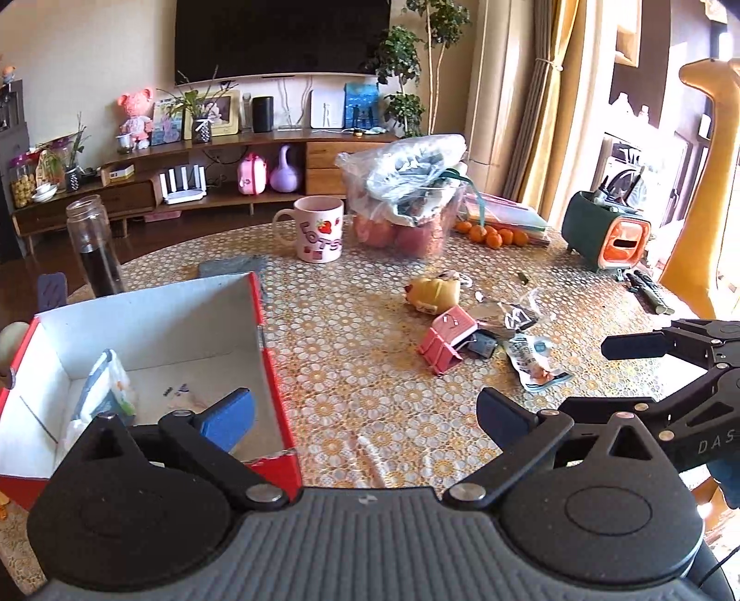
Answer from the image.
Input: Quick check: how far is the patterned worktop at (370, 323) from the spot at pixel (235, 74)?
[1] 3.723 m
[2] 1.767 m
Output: 2
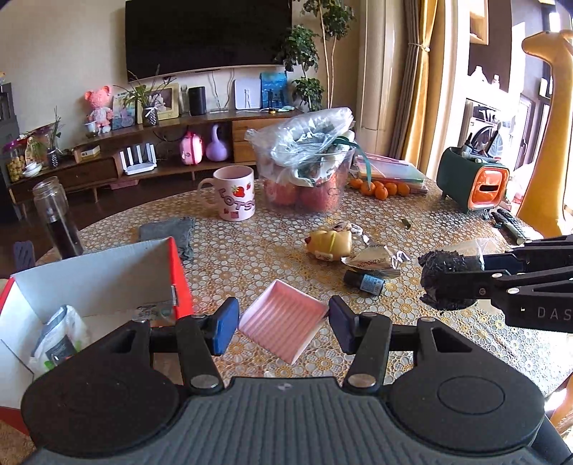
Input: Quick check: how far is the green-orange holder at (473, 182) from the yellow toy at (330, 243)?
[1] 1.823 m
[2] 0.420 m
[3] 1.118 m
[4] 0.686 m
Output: 2
